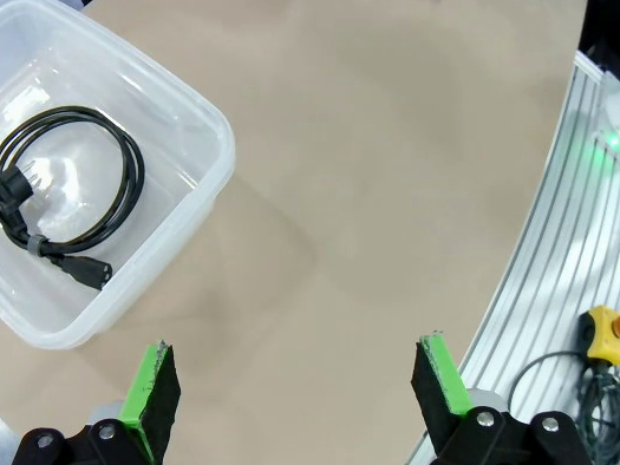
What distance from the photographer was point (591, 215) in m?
0.66

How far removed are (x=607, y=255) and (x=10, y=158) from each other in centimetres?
89.5

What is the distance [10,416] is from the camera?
0.30 m

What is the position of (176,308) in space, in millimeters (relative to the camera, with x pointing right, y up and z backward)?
(-116, -66, -357)

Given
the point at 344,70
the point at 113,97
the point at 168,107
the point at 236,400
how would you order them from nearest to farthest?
the point at 168,107, the point at 236,400, the point at 113,97, the point at 344,70

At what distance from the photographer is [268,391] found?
0.35m

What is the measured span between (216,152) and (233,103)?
145 mm

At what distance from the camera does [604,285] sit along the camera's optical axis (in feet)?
2.03

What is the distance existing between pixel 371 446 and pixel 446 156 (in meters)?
0.31

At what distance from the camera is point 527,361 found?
1.815ft

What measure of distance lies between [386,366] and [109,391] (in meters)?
0.25

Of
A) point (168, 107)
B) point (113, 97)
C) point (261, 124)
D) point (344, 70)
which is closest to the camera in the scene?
point (168, 107)

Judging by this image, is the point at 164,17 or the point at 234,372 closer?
the point at 234,372

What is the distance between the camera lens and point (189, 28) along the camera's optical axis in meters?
0.46

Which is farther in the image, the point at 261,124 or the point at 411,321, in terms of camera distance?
the point at 261,124

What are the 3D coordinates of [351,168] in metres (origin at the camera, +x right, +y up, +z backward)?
(0.042, 0.065, -0.429)

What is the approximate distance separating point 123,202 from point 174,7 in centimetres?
27.5

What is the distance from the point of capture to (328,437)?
0.34m

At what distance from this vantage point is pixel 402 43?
499 mm

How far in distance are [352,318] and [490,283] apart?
0.512 ft

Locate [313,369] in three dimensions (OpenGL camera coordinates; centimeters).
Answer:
(0.4, -12.0, -36.1)

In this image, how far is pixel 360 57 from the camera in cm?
47.9
